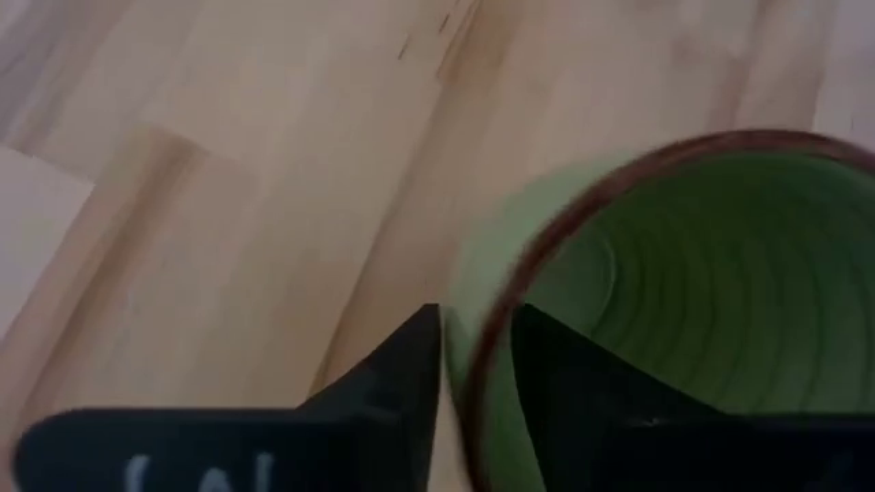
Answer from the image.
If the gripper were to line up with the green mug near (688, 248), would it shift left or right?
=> Right, judging by the image.
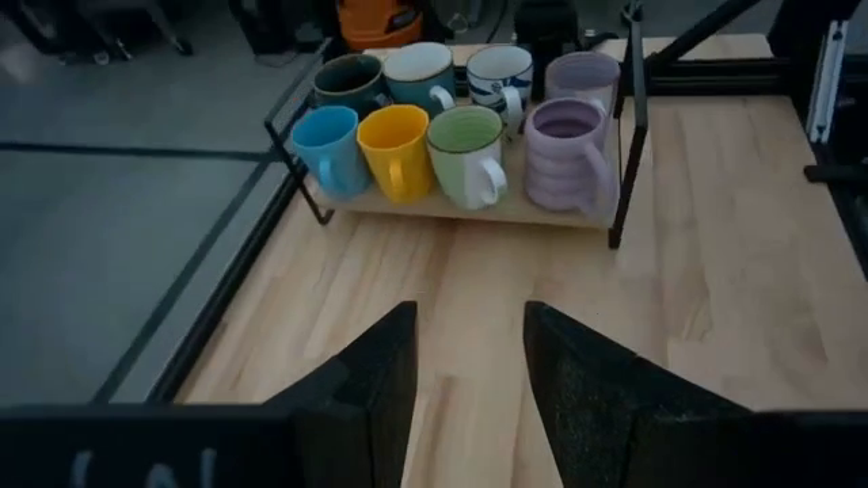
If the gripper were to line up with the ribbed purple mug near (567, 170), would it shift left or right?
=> Right, judging by the image.
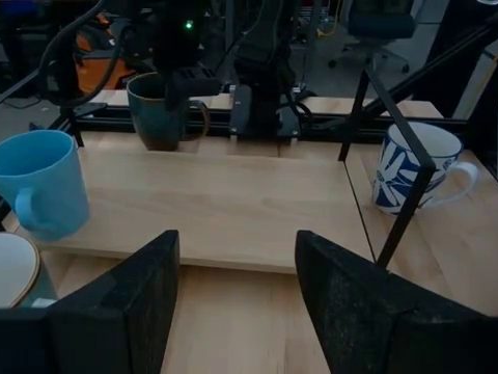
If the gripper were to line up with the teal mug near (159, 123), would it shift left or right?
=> Left, judging by the image.
